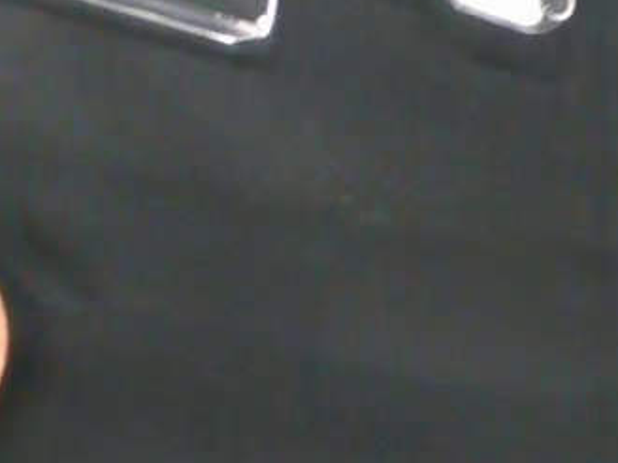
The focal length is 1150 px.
How far from the surface at column 551, row 221 is the surface at column 532, row 441 (m)?

0.090

Quick one: the surface at column 245, row 111 or the surface at column 46, row 413, which is farther out from the camera?

surface at column 245, row 111

Estimate the distance from the camera to the surface at column 551, row 221. Answer in m.

0.453

Tell me: the surface at column 298, row 458 or the surface at column 534, row 223, which is nearer the camera?

surface at column 298, row 458

